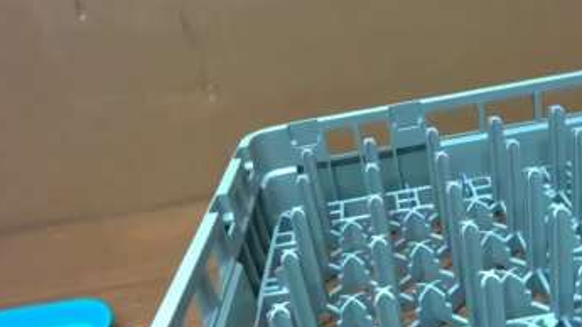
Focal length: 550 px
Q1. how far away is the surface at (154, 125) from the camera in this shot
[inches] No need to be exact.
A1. That's 25 inches.

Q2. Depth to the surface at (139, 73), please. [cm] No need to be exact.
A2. Approximately 61 centimetres.

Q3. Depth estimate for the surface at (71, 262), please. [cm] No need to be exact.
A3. Looks like 59 centimetres.

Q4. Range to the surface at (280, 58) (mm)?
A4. 586 millimetres, roughly.

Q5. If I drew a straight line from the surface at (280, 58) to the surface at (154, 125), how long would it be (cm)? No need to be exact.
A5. Approximately 16 centimetres.

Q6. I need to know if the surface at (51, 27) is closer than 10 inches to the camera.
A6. no

